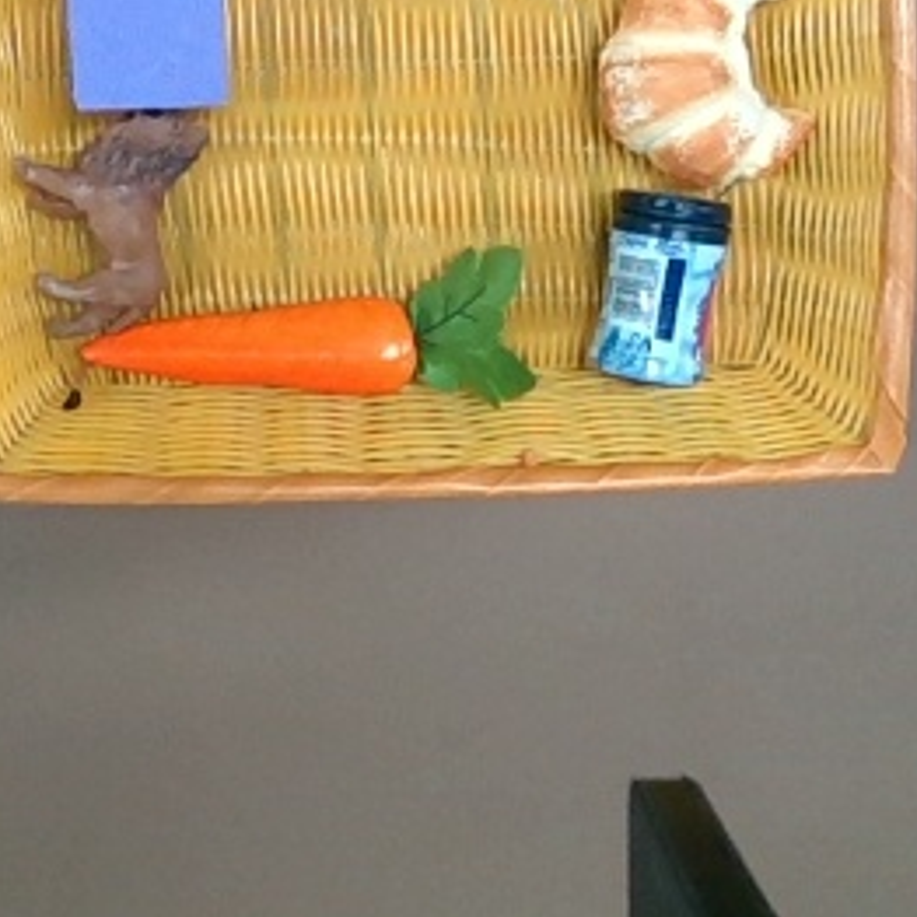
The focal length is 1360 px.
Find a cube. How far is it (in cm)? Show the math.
Location: (145, 5)
Opposite edges: (71, 31), (225, 24)
Size in the image = √((225 − 71)² + (31 − 24)²) = 154 px
True size ≈ 6.0 cm
Distance from the camera = focal length × true size / size in the image = 1360 × 6.0 / 154 = 53.0 cm
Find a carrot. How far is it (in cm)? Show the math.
Location: (362, 348)
Opposite edges: (134, 325), (502, 325)
Size in the image = 502 − 134 = 368 px
True size ≈ 15.9 cm
Distance from the camera = focal length × true size / size in the image = 1360 × 15.9 / 368 = 58.8 cm
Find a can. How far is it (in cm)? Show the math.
Location: (673, 236)
Opposite edges: (645, 383), (676, 196)
Size in the image = √((676 − 645)² + (383 − 196)²) = 190 px
True size ≈ 8.0 cm
Distance from the camera = focal length × true size / size in the image = 1360 × 8.0 / 190 = 57.3 cm
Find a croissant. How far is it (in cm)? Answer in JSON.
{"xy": [680, 103], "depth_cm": 55.2}
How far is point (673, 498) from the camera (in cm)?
61.9
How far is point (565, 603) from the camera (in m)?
0.627
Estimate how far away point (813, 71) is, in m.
0.561
